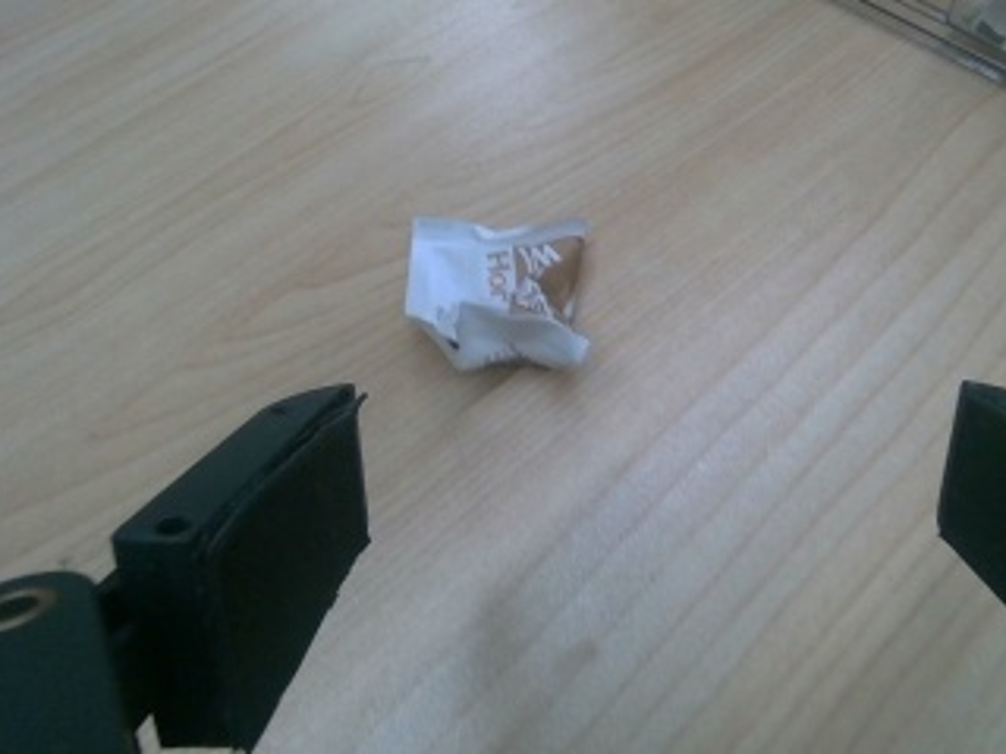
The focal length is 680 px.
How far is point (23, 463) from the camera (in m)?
0.168
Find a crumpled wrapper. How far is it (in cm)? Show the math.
Location: (501, 290)
Edge pixels: (407, 293), (573, 293)
Apparent size = 573 − 407 = 166 px
True size ≈ 4.3 cm
Depth = focal length × true size ÷ apparent size = 680 × 4.3 ÷ 166 = 17.6 cm
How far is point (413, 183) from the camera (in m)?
0.205
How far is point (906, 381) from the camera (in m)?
0.165
